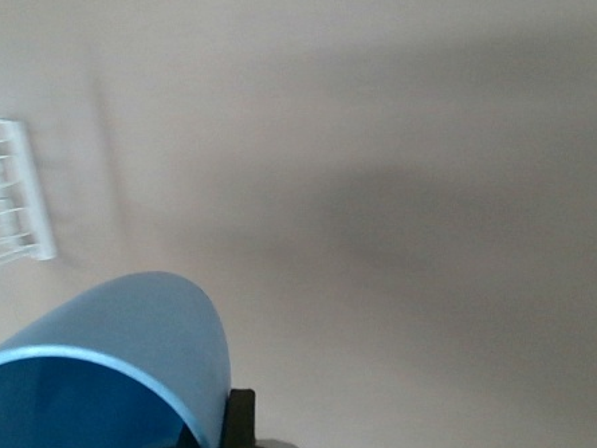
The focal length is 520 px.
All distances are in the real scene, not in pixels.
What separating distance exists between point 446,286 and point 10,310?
105.1cm

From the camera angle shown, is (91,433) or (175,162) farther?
(175,162)

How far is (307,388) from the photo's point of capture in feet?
1.86

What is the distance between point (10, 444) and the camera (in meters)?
0.15

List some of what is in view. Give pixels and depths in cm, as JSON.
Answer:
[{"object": "cup", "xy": [94, 401], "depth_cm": 19.0}]

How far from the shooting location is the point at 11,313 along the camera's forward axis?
1.12 meters

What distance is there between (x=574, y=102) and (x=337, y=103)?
17.1 centimetres

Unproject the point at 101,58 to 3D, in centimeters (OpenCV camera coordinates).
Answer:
(-23.5, -19.8, 60.3)

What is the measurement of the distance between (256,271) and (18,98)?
1.655ft

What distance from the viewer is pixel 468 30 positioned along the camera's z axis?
1.143ft

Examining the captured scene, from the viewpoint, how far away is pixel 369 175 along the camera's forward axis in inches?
16.94

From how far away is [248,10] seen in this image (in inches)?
17.70

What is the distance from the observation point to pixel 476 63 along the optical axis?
1.155 feet

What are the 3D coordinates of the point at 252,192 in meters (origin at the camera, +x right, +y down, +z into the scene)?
(-0.046, -0.031, 0.519)

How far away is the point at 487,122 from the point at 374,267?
15.7 centimetres

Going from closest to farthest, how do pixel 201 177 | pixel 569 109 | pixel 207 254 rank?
pixel 569 109, pixel 201 177, pixel 207 254

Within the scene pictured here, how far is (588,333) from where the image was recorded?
0.37m

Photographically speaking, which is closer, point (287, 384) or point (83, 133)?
point (287, 384)
